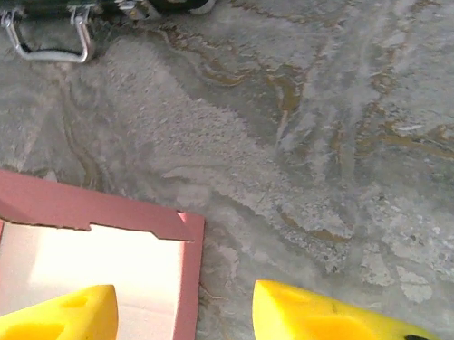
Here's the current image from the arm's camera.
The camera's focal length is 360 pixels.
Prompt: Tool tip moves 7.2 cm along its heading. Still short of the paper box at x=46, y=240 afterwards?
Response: Yes.

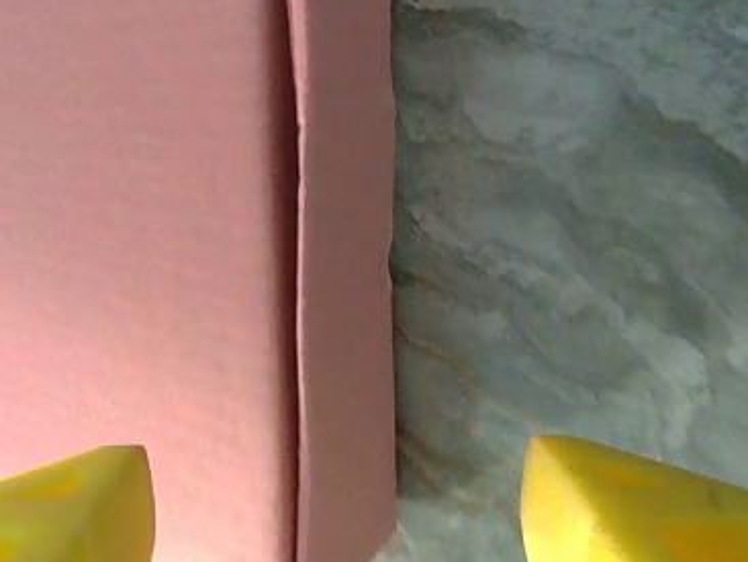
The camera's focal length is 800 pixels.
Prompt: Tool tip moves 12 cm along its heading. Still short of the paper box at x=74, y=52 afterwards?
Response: No.

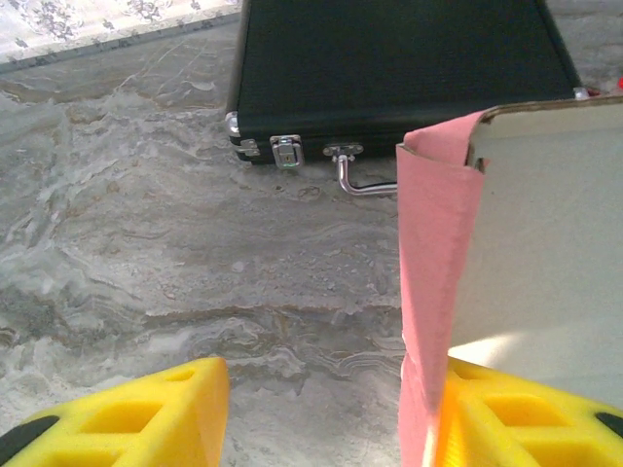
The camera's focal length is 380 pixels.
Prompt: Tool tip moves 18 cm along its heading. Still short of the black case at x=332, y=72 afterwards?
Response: Yes.

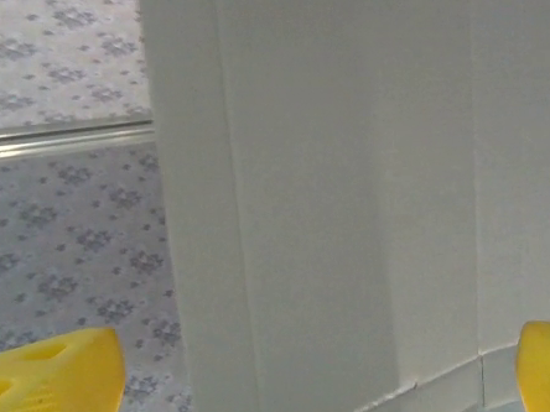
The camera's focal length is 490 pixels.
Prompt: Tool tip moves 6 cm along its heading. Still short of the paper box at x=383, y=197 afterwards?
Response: Yes.

